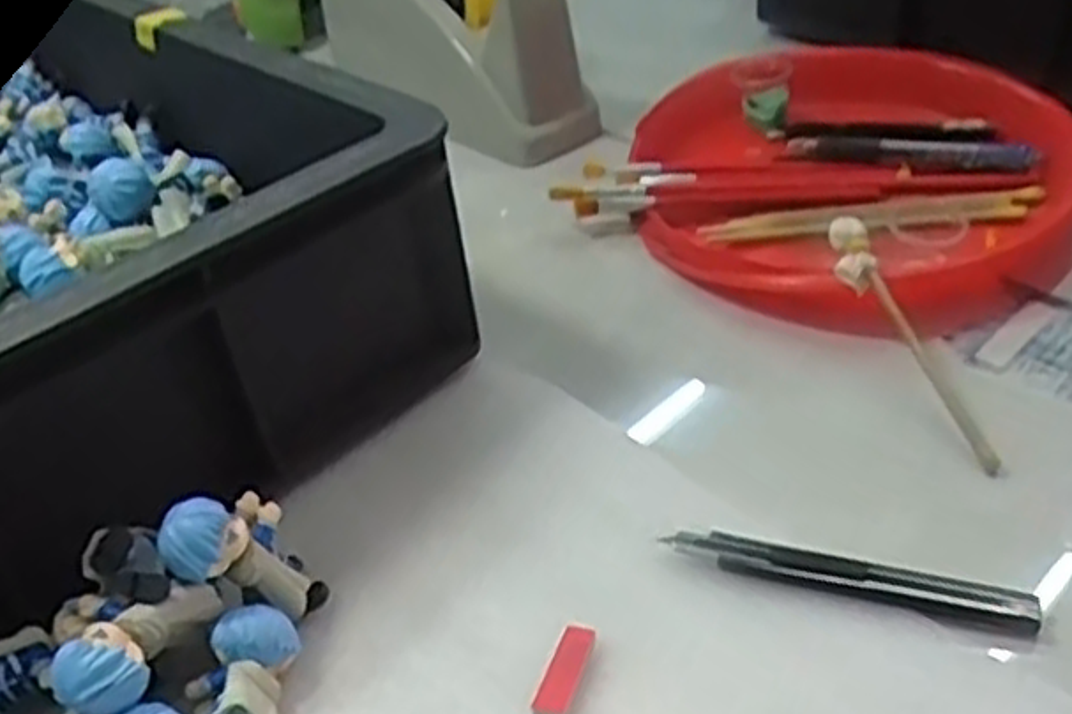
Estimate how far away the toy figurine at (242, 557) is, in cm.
38.5
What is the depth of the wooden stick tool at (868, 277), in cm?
47.7
